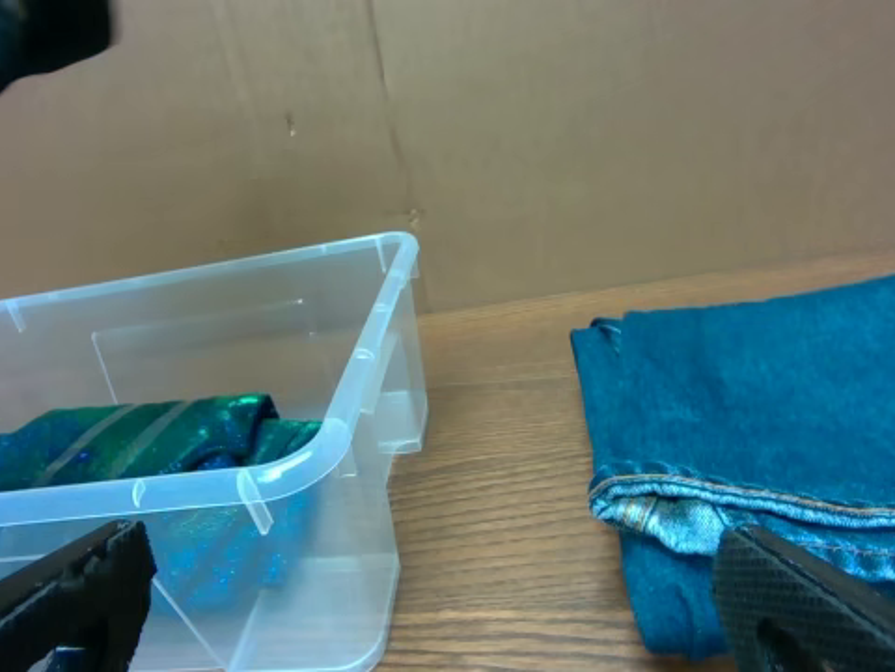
Q: What forward distance along the gripper's axis separates the fingertips from the container located at (x=289, y=323)?
A) 75.2 centimetres B) 107.6 centimetres C) 36.8 centimetres D) 52.6 centimetres
A: C
Q: is the container located at (x=289, y=323) left of the jaws
A) No B) Yes
A: B
Q: Figure out whether the garment located at (x=815, y=417) lies left or right of the hand.
A) left B) right
A: B
Q: what depth is the garment located at (x=815, y=417) at
A) 31.1 centimetres B) 19.4 centimetres C) 49.9 centimetres
A: A
